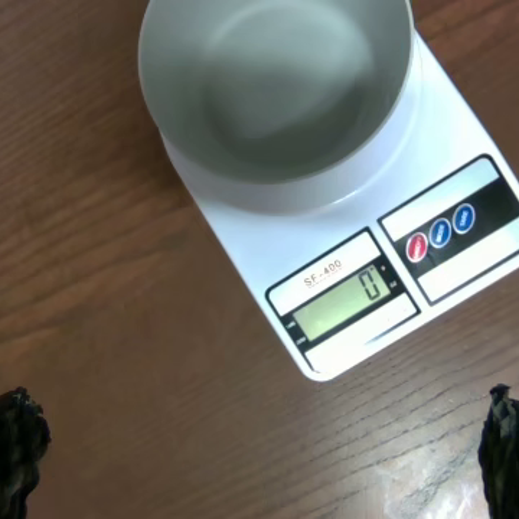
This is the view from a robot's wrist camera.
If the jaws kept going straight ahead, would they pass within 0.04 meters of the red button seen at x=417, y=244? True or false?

False.

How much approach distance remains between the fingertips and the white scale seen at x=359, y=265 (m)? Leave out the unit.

0.16

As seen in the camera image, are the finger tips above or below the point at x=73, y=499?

Above.

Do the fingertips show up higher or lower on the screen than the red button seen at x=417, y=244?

Lower.

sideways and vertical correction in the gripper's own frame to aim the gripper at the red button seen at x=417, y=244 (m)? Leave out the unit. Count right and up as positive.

0.08, -0.03

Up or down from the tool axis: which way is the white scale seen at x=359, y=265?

down

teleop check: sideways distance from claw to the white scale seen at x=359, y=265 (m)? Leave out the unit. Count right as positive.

0.05

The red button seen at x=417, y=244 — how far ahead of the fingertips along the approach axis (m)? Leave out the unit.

0.16

